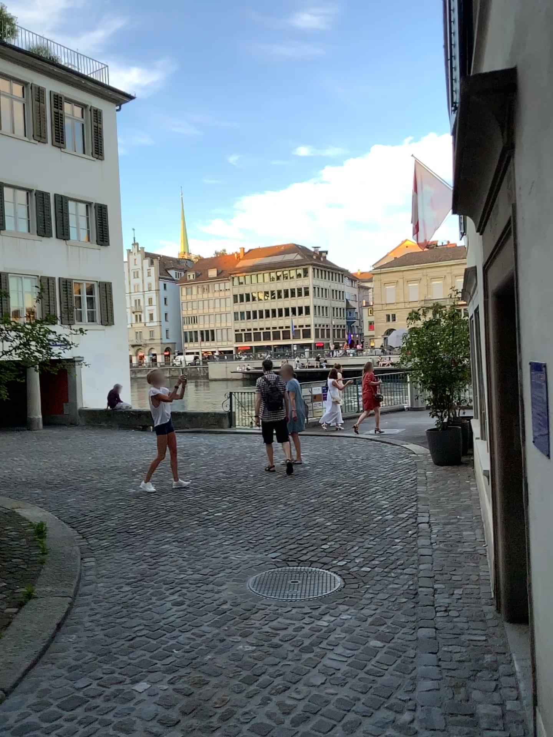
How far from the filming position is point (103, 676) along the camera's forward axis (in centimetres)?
315

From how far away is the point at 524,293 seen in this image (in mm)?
2072

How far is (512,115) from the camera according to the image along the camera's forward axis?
80.7 inches

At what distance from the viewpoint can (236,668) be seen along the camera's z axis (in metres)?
3.23

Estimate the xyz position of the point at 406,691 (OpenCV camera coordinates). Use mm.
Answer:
(637, 1611, 2998)

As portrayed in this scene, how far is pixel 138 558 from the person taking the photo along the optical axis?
16.3ft

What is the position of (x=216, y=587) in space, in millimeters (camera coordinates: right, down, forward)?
(-422, 1615, 4379)

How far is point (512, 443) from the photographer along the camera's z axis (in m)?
3.55

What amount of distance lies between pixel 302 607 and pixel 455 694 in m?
1.25

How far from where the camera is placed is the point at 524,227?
2.05 m

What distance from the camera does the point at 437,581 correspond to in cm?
440

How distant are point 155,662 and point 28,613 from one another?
3.35 feet

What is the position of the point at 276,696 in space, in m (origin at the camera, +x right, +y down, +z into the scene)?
(0.01, 1.62, 2.96)

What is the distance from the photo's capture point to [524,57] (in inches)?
69.9
